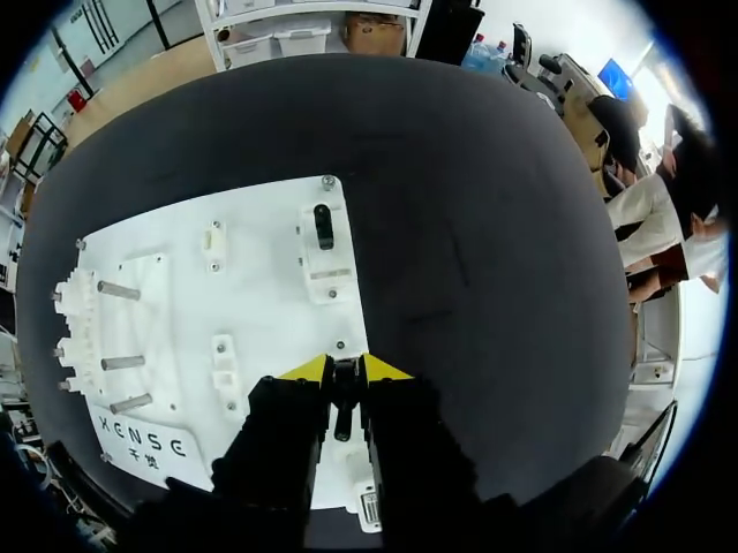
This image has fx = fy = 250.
the spot at [325, 152] depth from viewpoint: 0.187 m
the spot at [490, 448] depth from viewpoint: 0.143 m
the spot at [487, 141] depth from viewpoint: 0.216 m
the spot at [358, 120] depth from viewpoint: 0.200 m
the spot at [257, 111] depth from viewpoint: 0.194 m
the spot at [482, 122] depth from viewpoint: 0.224 m
the spot at [209, 134] distance to camera: 0.183 m
